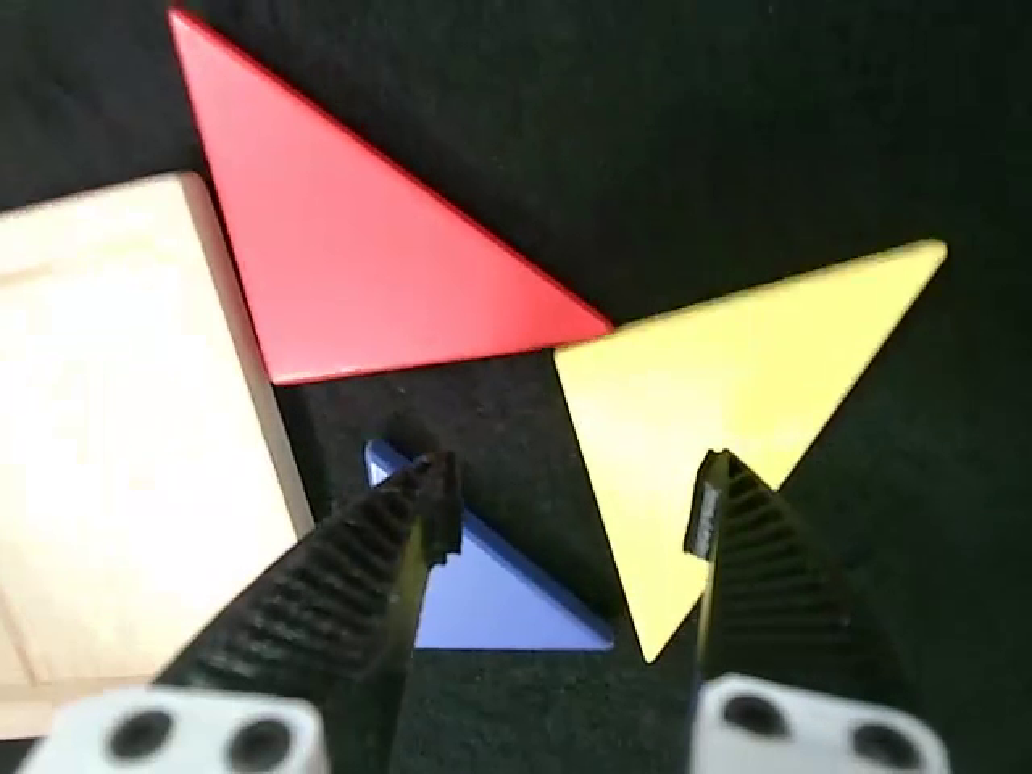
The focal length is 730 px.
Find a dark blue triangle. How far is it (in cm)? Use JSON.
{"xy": [503, 595], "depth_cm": 15.7}
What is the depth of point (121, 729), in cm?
7.4
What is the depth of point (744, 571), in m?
0.099
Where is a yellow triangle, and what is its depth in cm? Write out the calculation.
Pixel: (726, 389)
Endpoints: (623, 327), (802, 457)
Apparent size = √((802 - 623)² + (457 - 327)²) = 221 px
Actual size ≈ 4.4 cm
Depth = focal length · actual size / apparent size = 730 · 4.4 / 221 = 14.5 cm
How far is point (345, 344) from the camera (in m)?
0.146
